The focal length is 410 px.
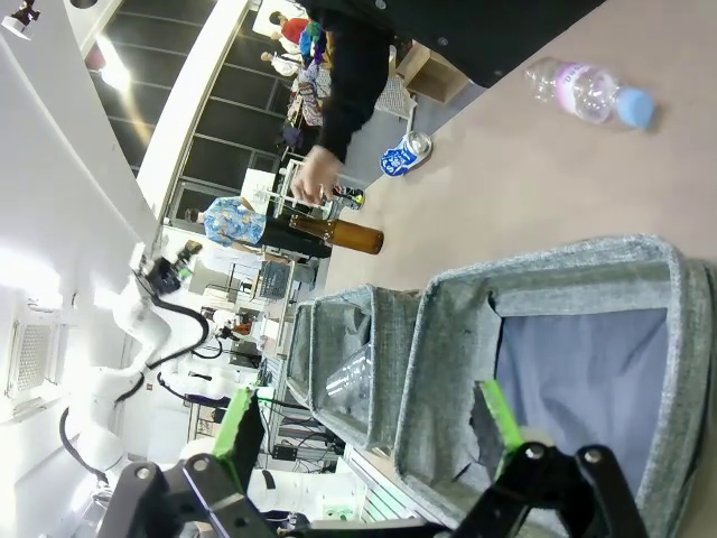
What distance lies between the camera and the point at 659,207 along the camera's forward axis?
25.5cm

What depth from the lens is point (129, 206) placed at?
163.69 inches

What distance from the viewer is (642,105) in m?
0.25

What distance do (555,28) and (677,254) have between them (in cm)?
38.1

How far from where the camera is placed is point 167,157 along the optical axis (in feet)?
17.75

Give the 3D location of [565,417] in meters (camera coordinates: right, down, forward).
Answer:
(0.179, 0.122, 0.305)

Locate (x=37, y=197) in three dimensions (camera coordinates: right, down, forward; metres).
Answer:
(-2.195, -0.538, 2.095)

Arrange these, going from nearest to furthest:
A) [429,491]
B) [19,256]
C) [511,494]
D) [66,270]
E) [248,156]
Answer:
[511,494] → [429,491] → [19,256] → [66,270] → [248,156]

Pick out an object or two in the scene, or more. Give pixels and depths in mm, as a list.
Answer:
- Can bin (448, 359): 436 mm
- smooth dark liner (583, 381): 296 mm

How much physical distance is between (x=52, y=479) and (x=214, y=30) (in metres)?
6.76

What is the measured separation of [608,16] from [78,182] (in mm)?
3559

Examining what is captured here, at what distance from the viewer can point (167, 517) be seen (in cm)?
8.7

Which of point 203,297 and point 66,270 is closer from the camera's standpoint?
point 66,270

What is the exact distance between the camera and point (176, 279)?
3.244 feet

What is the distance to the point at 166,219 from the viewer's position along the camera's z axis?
18.545 feet

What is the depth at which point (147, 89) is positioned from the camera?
5130 millimetres

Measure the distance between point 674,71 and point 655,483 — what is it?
32.1 centimetres

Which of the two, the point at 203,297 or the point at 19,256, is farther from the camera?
the point at 203,297
